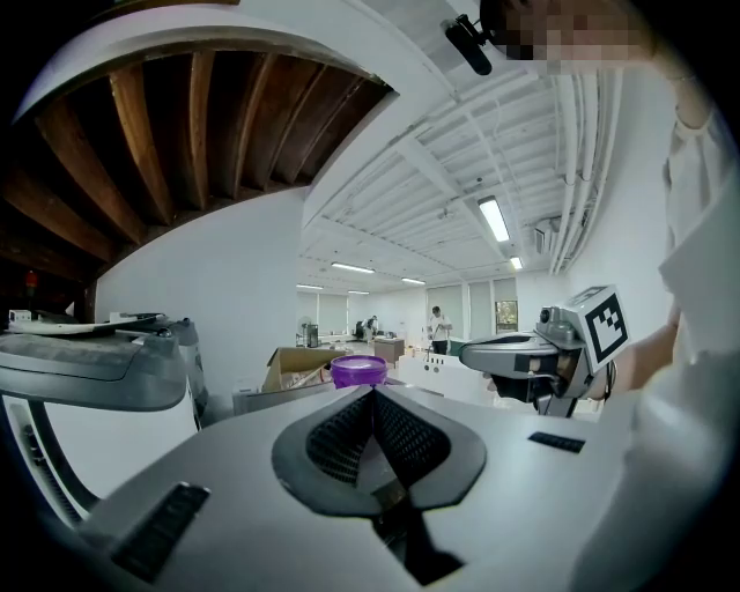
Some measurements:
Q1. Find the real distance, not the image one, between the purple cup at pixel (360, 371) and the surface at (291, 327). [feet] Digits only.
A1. 4.6

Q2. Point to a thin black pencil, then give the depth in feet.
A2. Can't see any thin black pencil.

